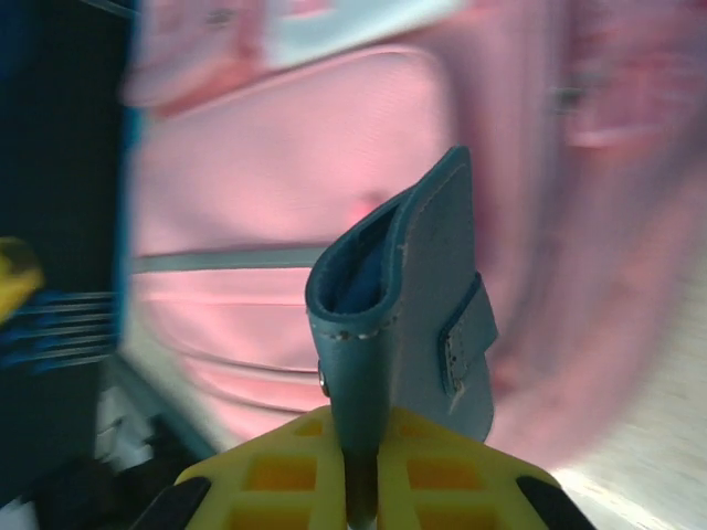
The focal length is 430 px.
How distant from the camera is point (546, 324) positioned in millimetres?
170

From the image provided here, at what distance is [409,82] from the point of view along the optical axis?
0.178 metres

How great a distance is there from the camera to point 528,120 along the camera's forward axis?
161 mm

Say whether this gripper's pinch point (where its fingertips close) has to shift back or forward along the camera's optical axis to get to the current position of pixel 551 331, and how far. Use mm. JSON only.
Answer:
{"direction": "forward", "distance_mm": 79}

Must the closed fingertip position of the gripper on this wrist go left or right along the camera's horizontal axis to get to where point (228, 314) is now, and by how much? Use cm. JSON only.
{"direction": "left", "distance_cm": 6.9}

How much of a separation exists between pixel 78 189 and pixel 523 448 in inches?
27.06

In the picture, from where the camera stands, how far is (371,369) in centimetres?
6.2

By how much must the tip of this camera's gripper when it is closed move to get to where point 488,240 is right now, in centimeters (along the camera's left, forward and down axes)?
(-4.9, 7.1, -4.6)

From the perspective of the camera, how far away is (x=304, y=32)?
0.215 m

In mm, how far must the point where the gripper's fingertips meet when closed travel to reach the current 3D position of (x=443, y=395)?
30

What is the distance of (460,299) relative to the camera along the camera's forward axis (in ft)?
0.389

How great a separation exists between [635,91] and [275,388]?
19.7cm

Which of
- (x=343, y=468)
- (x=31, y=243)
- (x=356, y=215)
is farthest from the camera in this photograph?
(x=31, y=243)

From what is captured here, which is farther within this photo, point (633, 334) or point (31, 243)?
point (31, 243)

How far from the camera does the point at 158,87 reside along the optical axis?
0.916 ft

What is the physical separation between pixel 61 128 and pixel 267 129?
55.1 cm

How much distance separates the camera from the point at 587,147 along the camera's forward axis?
0.524ft

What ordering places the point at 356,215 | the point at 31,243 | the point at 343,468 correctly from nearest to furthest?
the point at 343,468
the point at 356,215
the point at 31,243

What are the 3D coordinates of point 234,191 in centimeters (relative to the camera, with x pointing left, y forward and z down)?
(6.6, 23.6, -4.2)

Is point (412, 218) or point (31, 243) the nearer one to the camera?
point (412, 218)

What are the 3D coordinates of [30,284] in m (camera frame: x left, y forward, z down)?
(0.186, 0.245, 0.009)

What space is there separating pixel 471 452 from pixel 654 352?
173 mm

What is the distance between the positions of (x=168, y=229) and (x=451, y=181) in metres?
0.213

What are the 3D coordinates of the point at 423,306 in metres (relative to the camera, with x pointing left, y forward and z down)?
(-0.015, 0.098, 0.008)

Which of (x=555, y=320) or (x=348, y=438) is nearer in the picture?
(x=348, y=438)

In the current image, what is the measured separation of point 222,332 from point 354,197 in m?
0.105

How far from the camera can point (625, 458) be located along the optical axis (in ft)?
0.671
